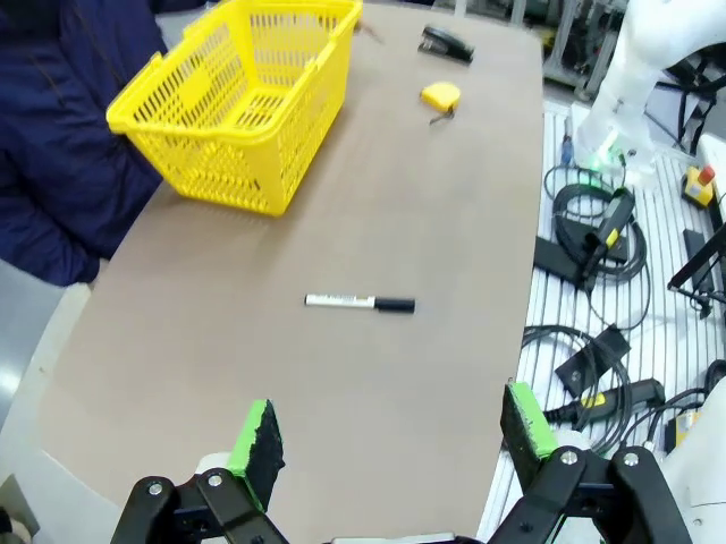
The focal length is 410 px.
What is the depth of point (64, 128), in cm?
49.6
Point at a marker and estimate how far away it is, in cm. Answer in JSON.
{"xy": [346, 300], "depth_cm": 50.9}
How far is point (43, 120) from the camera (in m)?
0.462
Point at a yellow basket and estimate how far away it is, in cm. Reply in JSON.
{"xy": [230, 113], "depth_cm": 68.0}
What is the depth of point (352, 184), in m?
0.607
